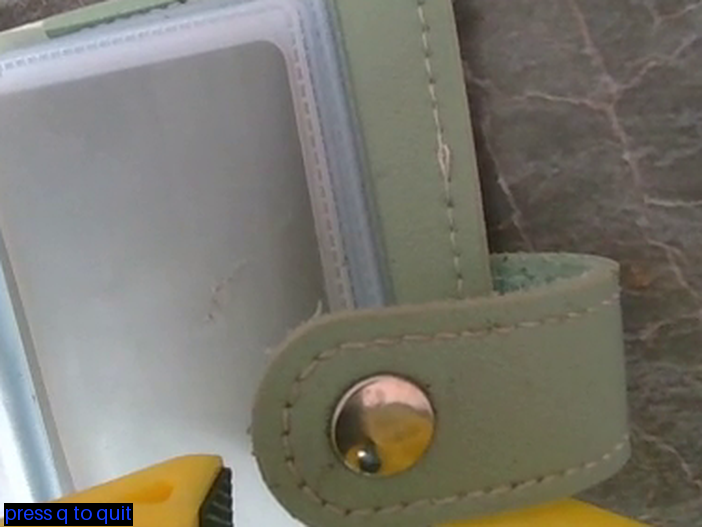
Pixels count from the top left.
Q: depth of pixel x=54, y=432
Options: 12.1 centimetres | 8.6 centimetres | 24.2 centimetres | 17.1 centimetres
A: 12.1 centimetres
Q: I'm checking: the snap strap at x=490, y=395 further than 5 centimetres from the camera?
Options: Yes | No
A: Yes
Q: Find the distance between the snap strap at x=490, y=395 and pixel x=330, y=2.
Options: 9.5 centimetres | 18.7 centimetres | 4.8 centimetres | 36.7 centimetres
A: 4.8 centimetres
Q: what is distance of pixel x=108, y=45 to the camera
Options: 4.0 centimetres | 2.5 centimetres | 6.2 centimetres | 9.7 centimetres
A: 9.7 centimetres
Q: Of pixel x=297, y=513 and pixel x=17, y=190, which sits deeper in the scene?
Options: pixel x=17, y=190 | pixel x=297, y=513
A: pixel x=17, y=190
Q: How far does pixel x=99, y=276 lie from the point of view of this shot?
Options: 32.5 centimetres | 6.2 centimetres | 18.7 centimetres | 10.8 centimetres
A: 10.8 centimetres
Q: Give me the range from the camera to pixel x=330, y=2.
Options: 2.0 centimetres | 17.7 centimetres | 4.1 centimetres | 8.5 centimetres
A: 8.5 centimetres
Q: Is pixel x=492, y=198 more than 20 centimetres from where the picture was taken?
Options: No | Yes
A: No
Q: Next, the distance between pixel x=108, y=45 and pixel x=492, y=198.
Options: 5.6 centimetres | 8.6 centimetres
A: 5.6 centimetres
